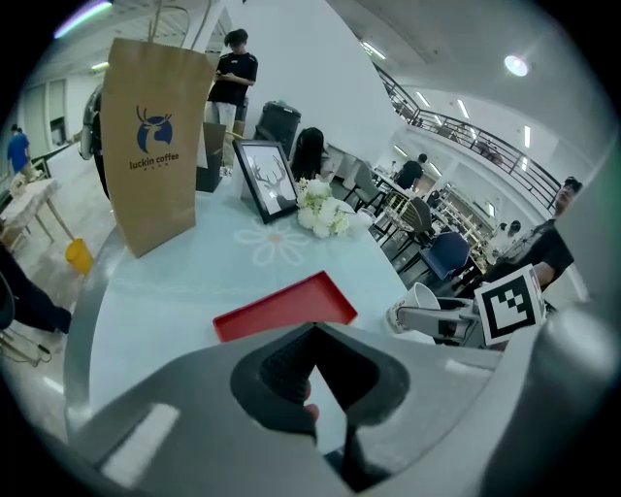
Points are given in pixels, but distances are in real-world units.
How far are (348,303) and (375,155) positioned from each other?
12.638 feet

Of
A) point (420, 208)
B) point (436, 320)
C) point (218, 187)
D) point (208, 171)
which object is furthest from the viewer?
point (420, 208)

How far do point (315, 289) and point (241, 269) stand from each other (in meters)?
0.131

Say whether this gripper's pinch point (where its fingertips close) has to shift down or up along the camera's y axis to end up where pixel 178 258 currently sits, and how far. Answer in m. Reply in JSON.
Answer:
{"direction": "up", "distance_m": 0.040}

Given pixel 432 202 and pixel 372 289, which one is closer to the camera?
pixel 372 289

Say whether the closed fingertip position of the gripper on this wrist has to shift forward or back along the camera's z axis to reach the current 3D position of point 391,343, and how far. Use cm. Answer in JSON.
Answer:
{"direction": "back", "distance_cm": 4.1}

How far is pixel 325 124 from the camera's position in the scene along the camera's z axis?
2.209m

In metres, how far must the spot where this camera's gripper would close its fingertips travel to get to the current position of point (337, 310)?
0.140

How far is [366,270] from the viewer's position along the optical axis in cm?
34.4

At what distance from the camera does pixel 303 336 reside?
8.8 centimetres

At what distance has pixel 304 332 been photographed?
90mm

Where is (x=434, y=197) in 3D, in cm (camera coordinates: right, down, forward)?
(253.8, -109.8, 243.3)

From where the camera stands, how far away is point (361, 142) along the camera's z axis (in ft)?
8.662

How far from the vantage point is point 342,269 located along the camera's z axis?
12.36 inches

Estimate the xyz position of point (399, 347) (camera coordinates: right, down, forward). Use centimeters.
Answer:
(4.7, 5.2, 6.3)

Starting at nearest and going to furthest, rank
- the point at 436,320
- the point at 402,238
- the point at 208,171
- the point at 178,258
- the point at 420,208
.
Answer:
1. the point at 436,320
2. the point at 178,258
3. the point at 208,171
4. the point at 420,208
5. the point at 402,238

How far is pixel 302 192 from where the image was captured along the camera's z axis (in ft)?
1.119

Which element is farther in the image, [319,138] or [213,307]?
[319,138]

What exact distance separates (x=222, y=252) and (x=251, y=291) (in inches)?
3.47

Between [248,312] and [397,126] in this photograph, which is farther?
[397,126]

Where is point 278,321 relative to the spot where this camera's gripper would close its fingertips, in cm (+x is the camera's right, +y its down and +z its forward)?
(-5.4, 4.7, 8.0)

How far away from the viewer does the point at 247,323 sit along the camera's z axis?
17.1 centimetres

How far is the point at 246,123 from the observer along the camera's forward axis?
5.821 ft

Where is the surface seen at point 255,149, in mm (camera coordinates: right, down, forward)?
(-132, -235, 292)

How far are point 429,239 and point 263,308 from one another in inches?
79.55

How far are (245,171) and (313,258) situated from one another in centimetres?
23.9

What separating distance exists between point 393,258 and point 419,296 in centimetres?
179.3
